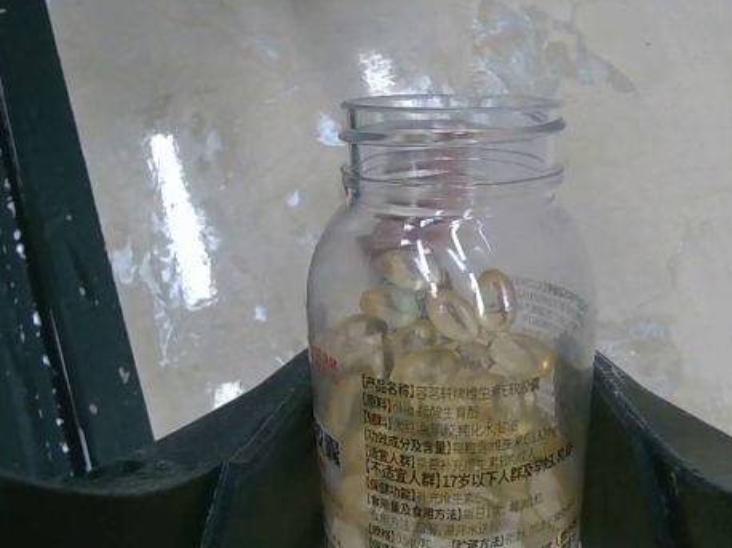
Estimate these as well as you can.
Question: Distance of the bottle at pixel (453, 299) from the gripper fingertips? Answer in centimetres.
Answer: Approx. 6.5 centimetres.

